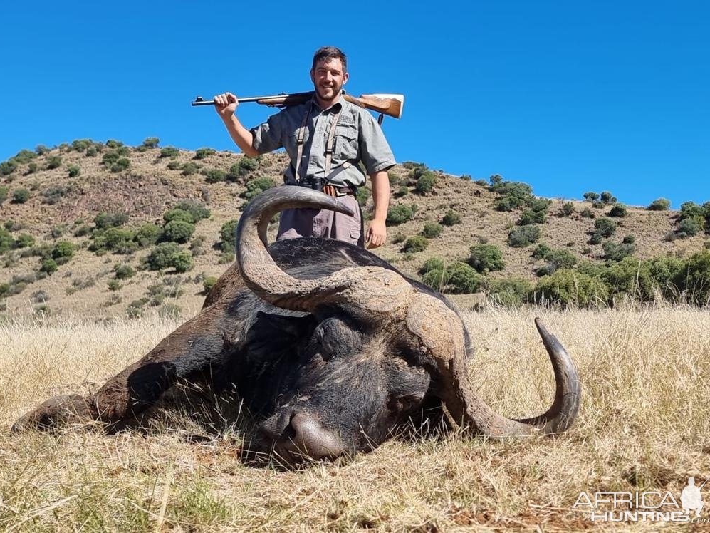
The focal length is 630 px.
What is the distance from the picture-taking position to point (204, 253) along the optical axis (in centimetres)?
4010

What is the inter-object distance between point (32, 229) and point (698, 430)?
52509 millimetres

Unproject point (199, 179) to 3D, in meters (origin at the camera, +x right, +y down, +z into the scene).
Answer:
(-13.83, -7.77, 56.06)

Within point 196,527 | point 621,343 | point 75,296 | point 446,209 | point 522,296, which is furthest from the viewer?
point 446,209

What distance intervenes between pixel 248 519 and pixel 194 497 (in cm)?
25

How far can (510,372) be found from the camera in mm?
5381

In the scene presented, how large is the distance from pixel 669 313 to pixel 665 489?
5.09 meters

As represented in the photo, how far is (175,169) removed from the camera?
58629 mm

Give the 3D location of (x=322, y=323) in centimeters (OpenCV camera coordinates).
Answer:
(-18, 32, 348)

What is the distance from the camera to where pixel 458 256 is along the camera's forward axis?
114ft

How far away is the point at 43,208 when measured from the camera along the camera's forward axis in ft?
171

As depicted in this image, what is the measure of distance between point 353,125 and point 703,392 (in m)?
3.65

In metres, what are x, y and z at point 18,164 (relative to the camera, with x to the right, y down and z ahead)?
(-33.05, -9.96, 61.82)

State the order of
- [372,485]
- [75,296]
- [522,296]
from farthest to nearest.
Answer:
[75,296], [522,296], [372,485]

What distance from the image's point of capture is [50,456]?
3260mm

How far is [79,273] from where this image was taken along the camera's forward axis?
38.0 m

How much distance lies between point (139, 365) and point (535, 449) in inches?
100

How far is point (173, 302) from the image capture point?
2892 cm

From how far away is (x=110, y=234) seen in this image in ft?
141

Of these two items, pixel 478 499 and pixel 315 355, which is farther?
pixel 315 355

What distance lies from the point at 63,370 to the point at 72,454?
3090mm

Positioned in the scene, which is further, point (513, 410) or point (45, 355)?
point (45, 355)

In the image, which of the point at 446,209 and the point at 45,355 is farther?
the point at 446,209
